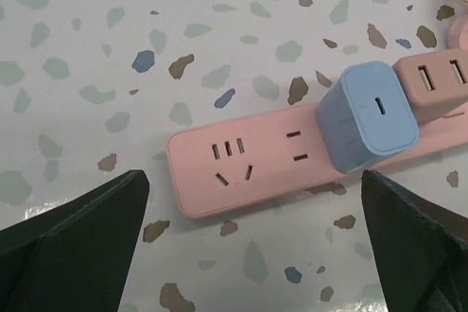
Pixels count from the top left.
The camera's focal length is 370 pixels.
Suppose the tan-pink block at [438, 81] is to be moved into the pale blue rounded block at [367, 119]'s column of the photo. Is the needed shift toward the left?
Yes.
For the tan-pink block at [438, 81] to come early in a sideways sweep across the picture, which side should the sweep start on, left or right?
Right.
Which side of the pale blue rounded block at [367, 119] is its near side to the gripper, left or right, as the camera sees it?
Left.
